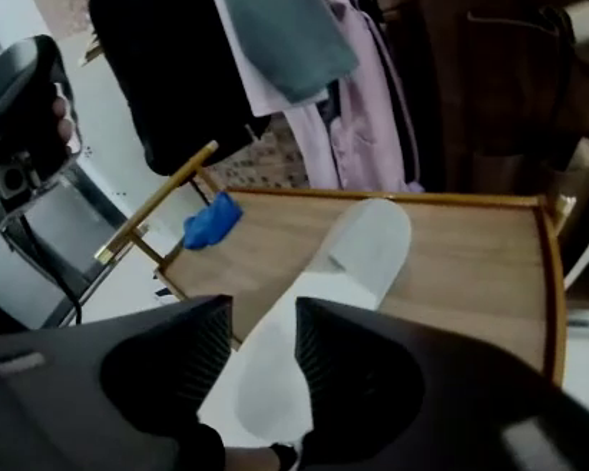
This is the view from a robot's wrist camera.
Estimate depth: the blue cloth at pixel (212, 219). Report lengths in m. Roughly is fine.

Around 0.44 meters.

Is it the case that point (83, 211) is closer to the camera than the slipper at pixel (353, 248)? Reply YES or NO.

NO.

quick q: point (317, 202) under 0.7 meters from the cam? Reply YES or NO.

YES.

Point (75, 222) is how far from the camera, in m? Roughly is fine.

Around 1.67 meters.

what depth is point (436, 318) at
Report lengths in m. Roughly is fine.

Around 0.21 meters.

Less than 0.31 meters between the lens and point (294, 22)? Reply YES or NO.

YES.

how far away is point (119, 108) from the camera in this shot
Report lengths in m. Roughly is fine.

Around 1.07 meters.

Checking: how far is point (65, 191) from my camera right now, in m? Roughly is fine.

Around 1.55 meters.

